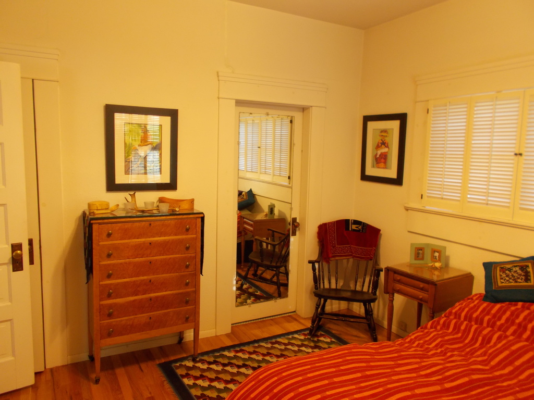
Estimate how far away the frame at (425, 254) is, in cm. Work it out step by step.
Endpoints: (410, 252), (445, 255)
Real size ≈ 27.1 cm
Apparent size = sqrt((445 - 410)^2 + (255 - 252)^2) = 35 px
Focal length ≈ 400 px
Depth = focal length * real size / apparent size = 400 * 27.1 / 35 = 309.7 cm
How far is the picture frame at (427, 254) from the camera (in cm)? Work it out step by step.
Endpoints: (410, 252), (445, 255)
Real size ≈ 27.2 cm
Apparent size = sqrt((445 - 410)^2 + (255 - 252)^2) = 35 px
Depth = focal length * real size / apparent size = 400 * 27.2 / 35 = 310.9 cm
